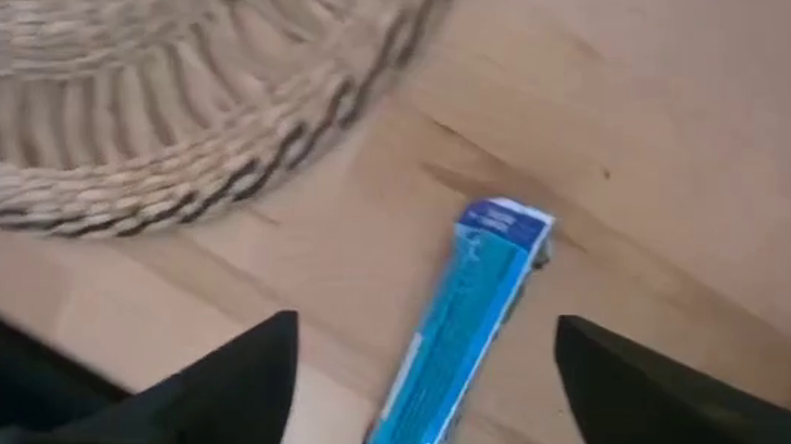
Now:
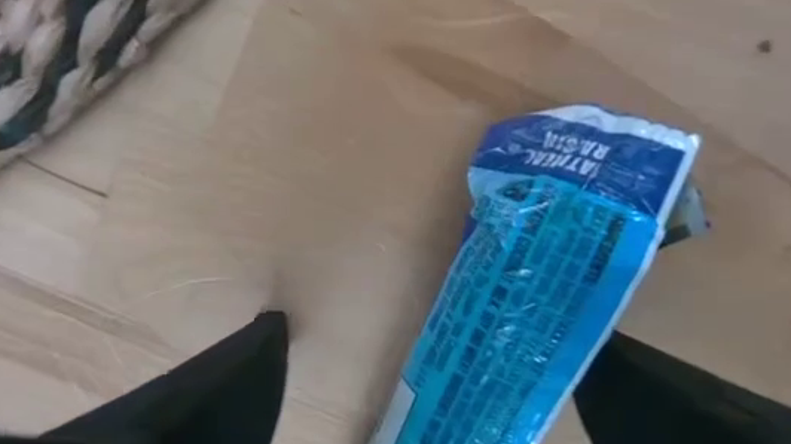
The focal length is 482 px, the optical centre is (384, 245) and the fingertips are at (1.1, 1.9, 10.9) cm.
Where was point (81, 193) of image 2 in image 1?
[266, 222]
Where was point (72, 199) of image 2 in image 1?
[261, 225]
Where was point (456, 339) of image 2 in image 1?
[444, 306]
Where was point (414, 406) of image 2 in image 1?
[421, 344]
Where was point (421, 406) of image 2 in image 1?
[425, 343]
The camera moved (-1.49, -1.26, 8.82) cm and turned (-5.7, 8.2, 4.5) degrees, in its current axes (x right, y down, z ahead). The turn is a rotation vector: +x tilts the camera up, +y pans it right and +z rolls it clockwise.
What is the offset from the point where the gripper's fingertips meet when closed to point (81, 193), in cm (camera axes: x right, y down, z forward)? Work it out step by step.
Same point in image 1: (266, 222)
Lens distortion: small
Without the rotation = (266, 222) rotated by (5.7, -8.2, -4.5) degrees = (185, 184)
Parallax in x = 185 − 81 = 104 px
Pixels from centre = 185 − 384 = -199 px
Depth = (focal length × move right − pixels from centre × move ahead) ÷ parallax = (482 × (-1.49) − (-199) × 8.82) ÷ 104 = (-718.18 − (-1755.18)) ÷ 104 = 1037 ÷ 104 = 10.0 cm
Right of the camera = (x − centre x) × depth ÷ focal length = (81 − 384) × 10.0 ÷ 482 = -6.3 cm
Down from the camera = (y − centre y) × depth ÷ focal length = (193 − 245) × 10.0 ÷ 482 = -1.1 cm
Offset = (right, down, depth) − fingertips = (-6.3, -1.1, 10.0) − (1.1, 1.9, 10.9) = (-7.4, -3.0, -0.9) cm
If I closed now, would that point be between the fingertips? no
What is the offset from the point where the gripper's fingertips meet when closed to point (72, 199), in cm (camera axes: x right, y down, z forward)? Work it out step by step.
Same point in image 1: (261, 225)
Lens distortion: small
Without the rotation = (261, 225) rotated by (5.7, -8.2, -4.5) degrees = (180, 188)
Parallax in x = 180 − 72 = 108 px
Pixels from centre = 180 − 384 = -204 px
Depth = (focal length × move right − pixels from centre × move ahead) ÷ parallax = (482 × (-1.49) − (-204) × 8.82) ÷ 108 = (-718.18 − (-1799.28)) ÷ 108 = 1081.1 ÷ 108 = 10.0 cm
Right of the camera = (x − centre x) × depth ÷ focal length = (72 − 384) × 10.0 ÷ 482 = -6.5 cm
Down from the camera = (y − centre y) × depth ÷ focal length = (199 − 245) × 10.0 ÷ 482 = -1.0 cm
Offset = (right, down, depth) − fingertips = (-6.5, -1.0, 10.0) − (1.1, 1.9, 10.9) = (-7.6, -2.9, -0.9) cm
If I closed now, would that point be between the fingertips? no
